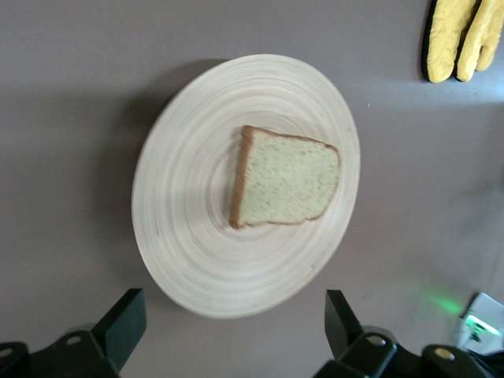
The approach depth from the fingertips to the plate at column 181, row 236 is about 161 mm.
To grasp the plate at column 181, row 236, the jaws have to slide left.
